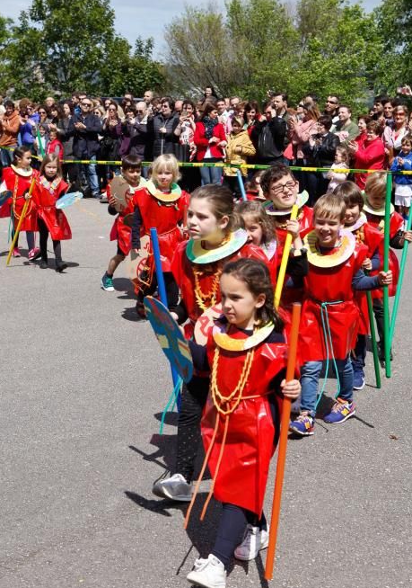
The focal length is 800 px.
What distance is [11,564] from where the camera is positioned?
135 inches

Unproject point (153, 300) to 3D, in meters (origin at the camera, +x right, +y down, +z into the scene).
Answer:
(-0.23, 0.03, 3.54)

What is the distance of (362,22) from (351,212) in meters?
40.2

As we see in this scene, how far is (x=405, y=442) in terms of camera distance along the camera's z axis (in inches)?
189

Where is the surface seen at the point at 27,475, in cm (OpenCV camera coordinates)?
(-97, 98, 431)

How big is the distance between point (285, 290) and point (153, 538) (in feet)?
6.42

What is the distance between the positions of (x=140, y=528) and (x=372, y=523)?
1107mm

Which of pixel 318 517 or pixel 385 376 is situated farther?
pixel 385 376

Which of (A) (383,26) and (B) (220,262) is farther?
(A) (383,26)

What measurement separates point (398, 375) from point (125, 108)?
11358 millimetres

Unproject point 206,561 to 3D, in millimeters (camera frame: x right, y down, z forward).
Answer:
(0, 1079, 3215)

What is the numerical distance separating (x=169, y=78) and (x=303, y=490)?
56.2 metres

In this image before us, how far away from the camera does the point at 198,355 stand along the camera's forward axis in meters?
3.59

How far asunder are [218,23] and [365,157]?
4881 centimetres

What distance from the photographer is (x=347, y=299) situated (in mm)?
5000

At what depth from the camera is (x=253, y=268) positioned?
3.35m

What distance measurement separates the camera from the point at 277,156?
12.2m

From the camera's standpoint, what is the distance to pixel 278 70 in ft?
160

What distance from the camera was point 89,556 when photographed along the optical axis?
3.50 metres

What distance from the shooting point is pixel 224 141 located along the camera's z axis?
13.6 meters

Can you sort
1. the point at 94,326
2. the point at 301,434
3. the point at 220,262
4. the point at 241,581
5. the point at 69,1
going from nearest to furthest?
1. the point at 241,581
2. the point at 220,262
3. the point at 301,434
4. the point at 94,326
5. the point at 69,1

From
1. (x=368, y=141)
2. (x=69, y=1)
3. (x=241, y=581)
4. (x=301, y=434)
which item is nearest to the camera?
(x=241, y=581)

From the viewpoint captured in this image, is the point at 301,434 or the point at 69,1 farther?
the point at 69,1
